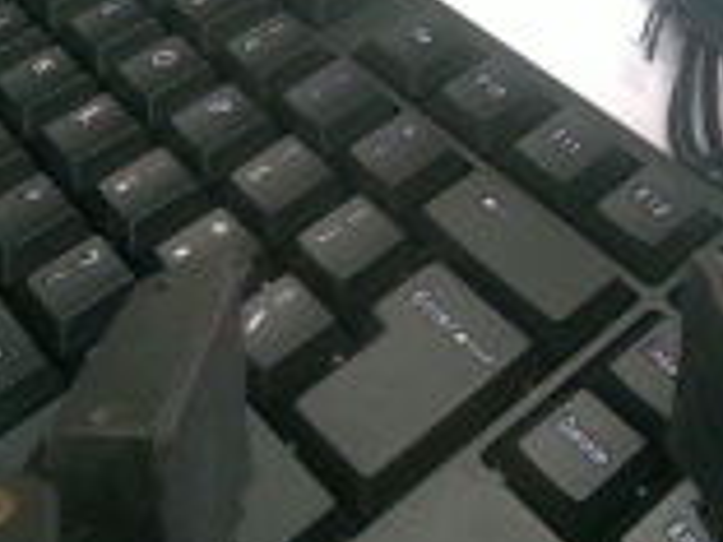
- Estimate depth: pixel (20, 104). I need it in centimeters.
- 19.0cm
- Estimate depth: pixel (150, 465). I need it in centimeters.
- 7.2cm
- Estimate depth: pixel (354, 488). I need it in centimeters.
- 14.1cm
- Estimate depth: pixel (354, 479). I need it in centimeters.
- 14.1cm
